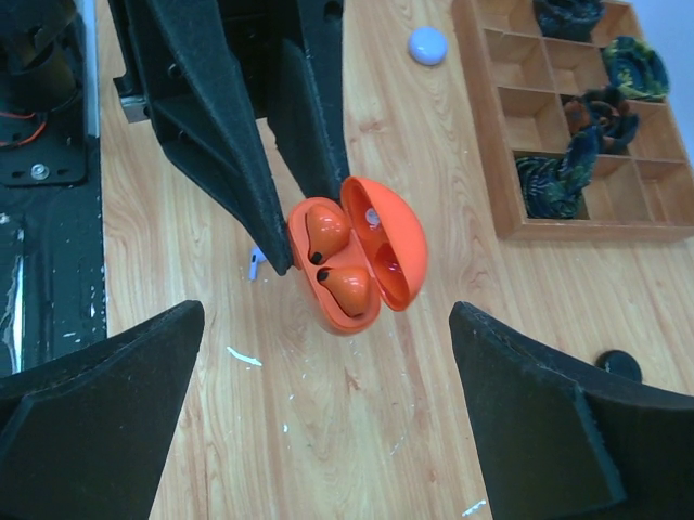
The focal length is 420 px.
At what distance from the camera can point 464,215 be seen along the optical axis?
476 millimetres

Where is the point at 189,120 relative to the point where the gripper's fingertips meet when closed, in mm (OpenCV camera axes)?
(-51, -70, 6)

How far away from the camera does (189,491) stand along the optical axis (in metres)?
0.334

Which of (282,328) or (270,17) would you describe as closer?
(270,17)

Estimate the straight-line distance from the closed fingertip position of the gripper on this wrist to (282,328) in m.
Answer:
0.251

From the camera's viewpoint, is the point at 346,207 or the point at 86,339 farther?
the point at 86,339

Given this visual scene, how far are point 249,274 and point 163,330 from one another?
0.930ft

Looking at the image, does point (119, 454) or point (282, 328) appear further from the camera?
point (282, 328)

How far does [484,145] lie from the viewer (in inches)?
19.66

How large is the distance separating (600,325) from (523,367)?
0.456 meters

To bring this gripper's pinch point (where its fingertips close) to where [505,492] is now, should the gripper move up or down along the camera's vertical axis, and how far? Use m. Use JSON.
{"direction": "down", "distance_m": 0.038}

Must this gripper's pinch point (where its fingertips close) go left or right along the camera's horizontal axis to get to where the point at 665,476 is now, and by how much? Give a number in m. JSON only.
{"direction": "right", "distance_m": 0.050}

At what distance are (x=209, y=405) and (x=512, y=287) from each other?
12.95 inches

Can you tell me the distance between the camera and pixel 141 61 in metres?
0.142

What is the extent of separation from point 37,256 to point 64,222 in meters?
0.036

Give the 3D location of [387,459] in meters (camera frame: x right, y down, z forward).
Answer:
(0.039, 0.181, 0.375)

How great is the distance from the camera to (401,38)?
54.0cm

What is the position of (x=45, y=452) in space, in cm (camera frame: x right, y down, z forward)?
(-5.1, 3.3, 7.1)

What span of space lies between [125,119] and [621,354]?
57.1 centimetres

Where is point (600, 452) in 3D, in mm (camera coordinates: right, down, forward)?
(40, 30, 65)

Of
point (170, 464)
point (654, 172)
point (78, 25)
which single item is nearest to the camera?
point (170, 464)

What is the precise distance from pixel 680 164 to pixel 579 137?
20.0cm

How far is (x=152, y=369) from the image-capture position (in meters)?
0.111

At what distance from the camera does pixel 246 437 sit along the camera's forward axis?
0.356 meters

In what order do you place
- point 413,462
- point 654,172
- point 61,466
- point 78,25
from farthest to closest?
point 654,172, point 78,25, point 413,462, point 61,466

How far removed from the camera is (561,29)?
524 millimetres

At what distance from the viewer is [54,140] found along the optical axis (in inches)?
15.31
